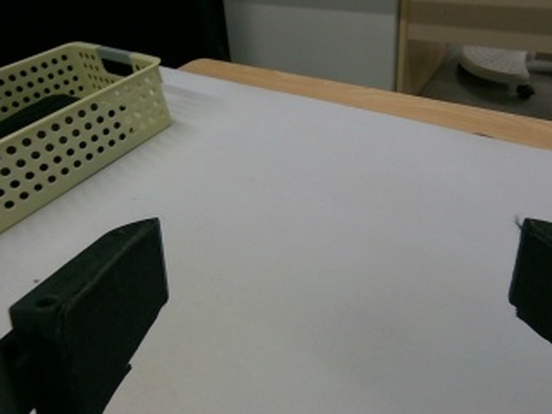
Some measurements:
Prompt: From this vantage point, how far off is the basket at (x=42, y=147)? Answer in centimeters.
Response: Close to 38.7 cm.

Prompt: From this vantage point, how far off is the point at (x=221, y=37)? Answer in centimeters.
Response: Close to 143.8 cm.

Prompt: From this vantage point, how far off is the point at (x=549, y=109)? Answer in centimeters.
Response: Close to 142.2 cm.

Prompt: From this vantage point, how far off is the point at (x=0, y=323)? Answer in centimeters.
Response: Close to 30.6 cm.

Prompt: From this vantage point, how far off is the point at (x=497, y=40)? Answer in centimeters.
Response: Close to 120.5 cm.

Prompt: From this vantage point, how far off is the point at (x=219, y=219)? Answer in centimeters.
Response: Close to 35.3 cm.

